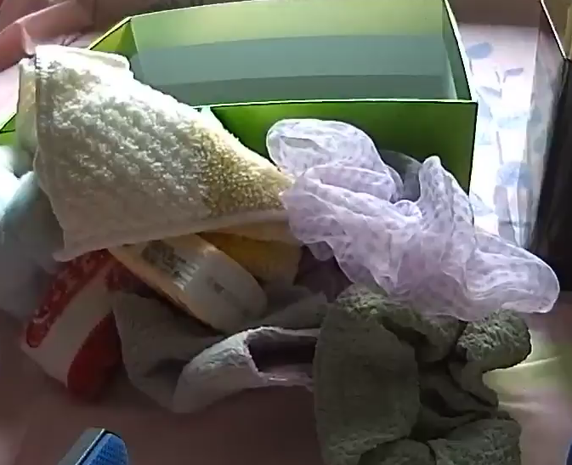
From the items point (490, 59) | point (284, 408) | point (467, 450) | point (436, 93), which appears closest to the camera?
point (467, 450)

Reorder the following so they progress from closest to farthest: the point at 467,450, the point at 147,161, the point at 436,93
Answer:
the point at 467,450 < the point at 147,161 < the point at 436,93

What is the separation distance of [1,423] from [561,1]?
30.5 centimetres

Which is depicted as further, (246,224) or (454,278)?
(246,224)

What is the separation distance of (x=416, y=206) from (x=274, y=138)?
0.202 ft

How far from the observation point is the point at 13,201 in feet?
0.72

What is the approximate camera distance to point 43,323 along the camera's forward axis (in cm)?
21.7

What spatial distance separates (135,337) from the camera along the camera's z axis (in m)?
0.21

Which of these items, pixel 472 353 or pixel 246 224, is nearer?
pixel 472 353

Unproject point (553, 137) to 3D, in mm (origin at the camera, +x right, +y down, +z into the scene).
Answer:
(107, -41, 190)

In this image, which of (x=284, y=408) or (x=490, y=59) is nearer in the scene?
(x=284, y=408)

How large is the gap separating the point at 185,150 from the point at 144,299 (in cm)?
6.6

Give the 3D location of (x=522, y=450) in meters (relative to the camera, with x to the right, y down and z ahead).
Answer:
(0.089, 0.083, 0.172)

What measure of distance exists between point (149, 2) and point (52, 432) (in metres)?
0.59

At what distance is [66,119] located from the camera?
18.3 cm

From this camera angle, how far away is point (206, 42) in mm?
421

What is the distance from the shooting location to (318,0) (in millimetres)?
382

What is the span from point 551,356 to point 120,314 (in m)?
0.19

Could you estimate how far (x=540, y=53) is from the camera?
0.22m

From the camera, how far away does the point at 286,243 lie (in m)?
0.22

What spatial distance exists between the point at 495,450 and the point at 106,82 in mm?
198

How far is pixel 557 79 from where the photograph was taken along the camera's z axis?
0.587 ft

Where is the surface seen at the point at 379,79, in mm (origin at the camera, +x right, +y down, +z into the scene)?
(73, -125, 409)
